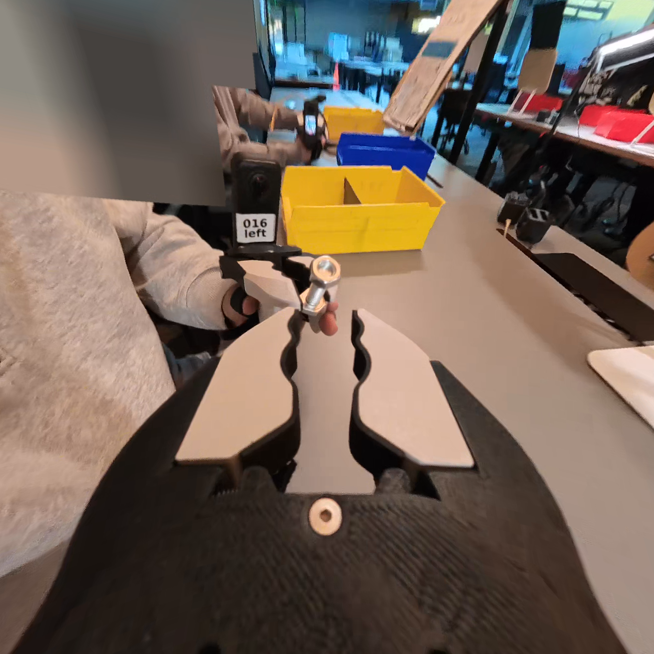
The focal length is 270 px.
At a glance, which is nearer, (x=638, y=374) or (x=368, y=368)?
(x=368, y=368)

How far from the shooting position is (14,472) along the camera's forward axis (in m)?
0.170

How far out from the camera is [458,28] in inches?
37.29

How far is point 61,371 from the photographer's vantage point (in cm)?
21.6

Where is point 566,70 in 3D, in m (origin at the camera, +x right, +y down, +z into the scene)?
(3.655, -3.920, 4.191)

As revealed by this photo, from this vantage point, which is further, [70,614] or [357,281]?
[357,281]

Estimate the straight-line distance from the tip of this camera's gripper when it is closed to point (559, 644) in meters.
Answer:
0.123

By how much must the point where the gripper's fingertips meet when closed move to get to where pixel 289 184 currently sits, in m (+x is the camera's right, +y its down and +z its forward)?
(-0.084, -0.317, 0.477)

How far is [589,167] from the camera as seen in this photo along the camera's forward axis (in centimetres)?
159.4

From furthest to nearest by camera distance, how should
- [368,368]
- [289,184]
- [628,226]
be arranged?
1. [628,226]
2. [289,184]
3. [368,368]

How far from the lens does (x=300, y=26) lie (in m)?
4.585

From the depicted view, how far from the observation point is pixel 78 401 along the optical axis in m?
0.222

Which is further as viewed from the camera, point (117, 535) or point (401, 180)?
point (401, 180)

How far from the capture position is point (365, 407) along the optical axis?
7.7cm

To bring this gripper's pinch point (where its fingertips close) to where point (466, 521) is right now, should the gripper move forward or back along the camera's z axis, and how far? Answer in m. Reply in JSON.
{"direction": "back", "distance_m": 0.095}

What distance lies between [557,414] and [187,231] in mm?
520

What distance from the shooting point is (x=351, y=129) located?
1.293 meters

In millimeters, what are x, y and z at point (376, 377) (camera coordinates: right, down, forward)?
(16, 16, 88)

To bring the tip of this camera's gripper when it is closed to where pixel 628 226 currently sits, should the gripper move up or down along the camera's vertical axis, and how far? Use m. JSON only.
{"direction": "up", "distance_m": 0.639}

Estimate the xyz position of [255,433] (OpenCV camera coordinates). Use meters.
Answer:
(-0.018, 0.027, 0.069)

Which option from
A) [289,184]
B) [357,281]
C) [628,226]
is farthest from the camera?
[628,226]

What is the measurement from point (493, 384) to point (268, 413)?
0.360m

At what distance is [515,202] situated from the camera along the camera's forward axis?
0.664 m

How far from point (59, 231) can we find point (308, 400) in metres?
0.275

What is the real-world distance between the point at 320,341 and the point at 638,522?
0.360 m

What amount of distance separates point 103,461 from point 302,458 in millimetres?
167

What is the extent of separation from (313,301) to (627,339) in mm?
534
